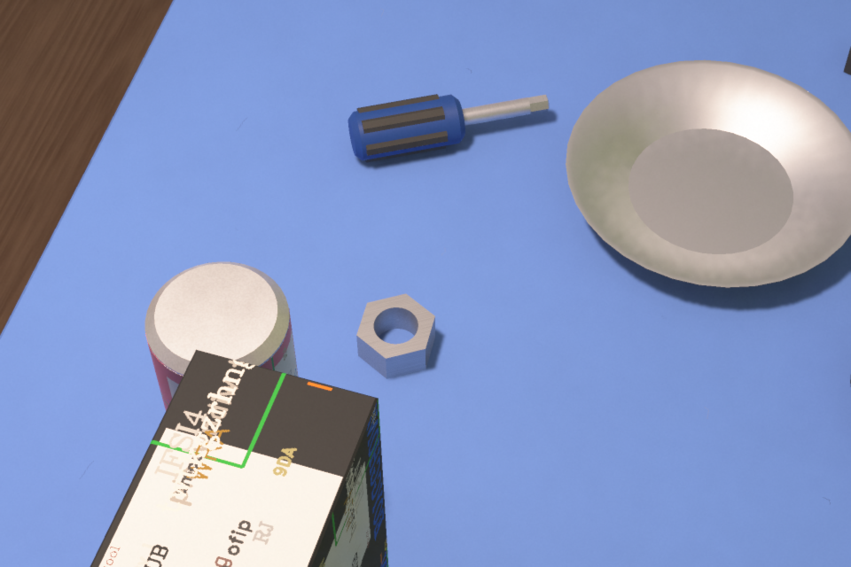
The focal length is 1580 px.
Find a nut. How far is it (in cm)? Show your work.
Location: (391, 319)
Endpoints: (387, 297), (405, 374)
Span in the image = √((405 - 387)² + (374 - 297)²) = 79 px
Real span ≈ 3.6 cm
Depth = focal length × real span / span in the image = 1580 × 3.6 / 79 = 72.0 cm
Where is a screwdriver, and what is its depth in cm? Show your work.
Location: (425, 123)
Endpoints: (350, 137), (548, 102)
Span in the image = √((548 - 350)² + (137 - 102)²) = 201 px
Real span ≈ 10.2 cm
Depth = focal length × real span / span in the image = 1580 × 10.2 / 201 = 80.2 cm
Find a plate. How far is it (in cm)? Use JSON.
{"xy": [713, 173], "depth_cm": 78.4}
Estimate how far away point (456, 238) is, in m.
0.766
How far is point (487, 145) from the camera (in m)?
0.802
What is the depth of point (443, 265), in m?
0.756
